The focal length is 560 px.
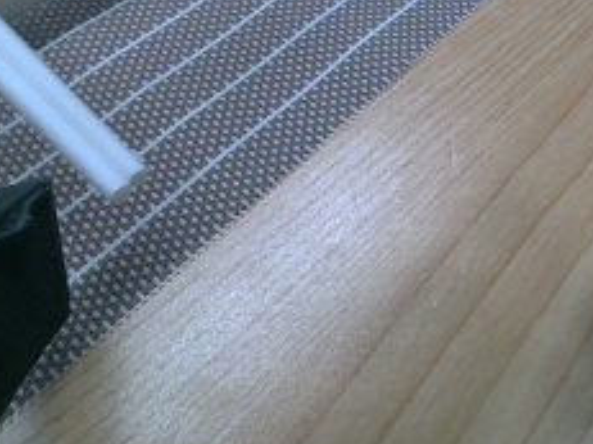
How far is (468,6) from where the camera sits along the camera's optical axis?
0.481 ft

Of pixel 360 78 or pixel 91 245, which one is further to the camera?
pixel 360 78

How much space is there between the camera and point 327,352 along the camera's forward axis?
104 millimetres

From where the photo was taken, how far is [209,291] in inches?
4.23

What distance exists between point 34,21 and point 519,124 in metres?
0.12

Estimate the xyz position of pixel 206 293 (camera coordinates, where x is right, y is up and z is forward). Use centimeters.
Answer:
(-1.7, -1.4, 10.7)

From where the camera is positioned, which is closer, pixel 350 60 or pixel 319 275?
pixel 319 275

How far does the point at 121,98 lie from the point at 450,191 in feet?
0.25

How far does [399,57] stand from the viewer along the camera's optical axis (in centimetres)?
13.6

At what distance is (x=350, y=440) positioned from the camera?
9.8 centimetres

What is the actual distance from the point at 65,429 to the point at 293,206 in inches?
2.31

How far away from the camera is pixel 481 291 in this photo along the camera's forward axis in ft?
0.36

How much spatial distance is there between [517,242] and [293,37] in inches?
2.83

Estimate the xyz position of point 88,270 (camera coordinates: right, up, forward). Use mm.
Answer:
(-40, -9, 107)

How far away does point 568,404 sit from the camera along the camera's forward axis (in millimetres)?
102

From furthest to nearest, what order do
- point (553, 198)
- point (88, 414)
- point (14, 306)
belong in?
point (553, 198), point (88, 414), point (14, 306)

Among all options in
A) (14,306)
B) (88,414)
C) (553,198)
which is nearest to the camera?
(14,306)

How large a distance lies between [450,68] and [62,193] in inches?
3.73

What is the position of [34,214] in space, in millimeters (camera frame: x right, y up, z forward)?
(-37, 1, 78)

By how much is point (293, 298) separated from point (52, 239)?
0.149 feet

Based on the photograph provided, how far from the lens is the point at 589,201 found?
12.2cm

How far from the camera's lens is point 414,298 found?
0.360ft

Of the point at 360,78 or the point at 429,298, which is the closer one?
the point at 429,298
